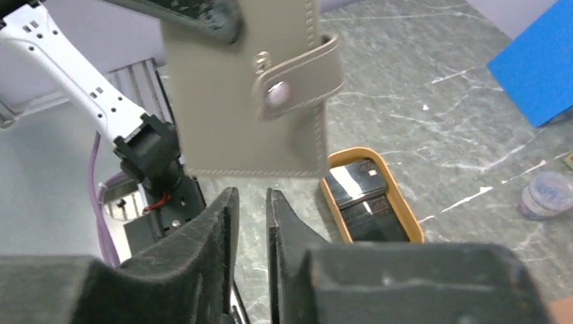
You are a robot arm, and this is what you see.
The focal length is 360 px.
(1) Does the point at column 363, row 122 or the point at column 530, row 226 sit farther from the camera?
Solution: The point at column 363, row 122.
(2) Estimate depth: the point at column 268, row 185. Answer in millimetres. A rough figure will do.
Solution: 601 mm.
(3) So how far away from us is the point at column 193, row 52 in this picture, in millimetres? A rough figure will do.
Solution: 161 mm.
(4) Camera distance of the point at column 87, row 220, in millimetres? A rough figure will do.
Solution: 565 mm.
